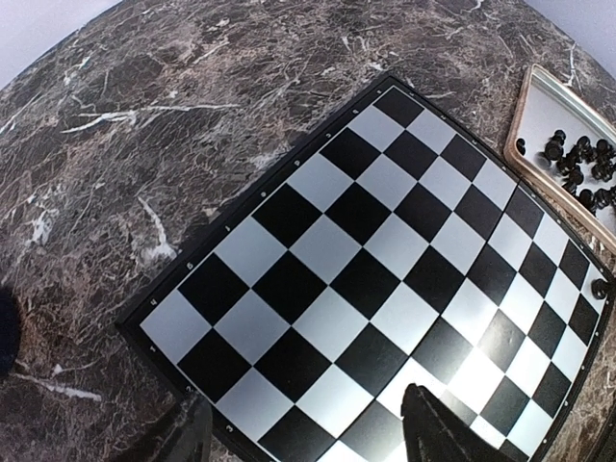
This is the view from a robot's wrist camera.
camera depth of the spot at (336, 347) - 7.0 in.
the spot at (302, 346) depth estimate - 6.9 in.
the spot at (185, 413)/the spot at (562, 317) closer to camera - The spot at (185, 413).
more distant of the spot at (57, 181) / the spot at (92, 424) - The spot at (57, 181).
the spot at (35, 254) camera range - 8.0 in.
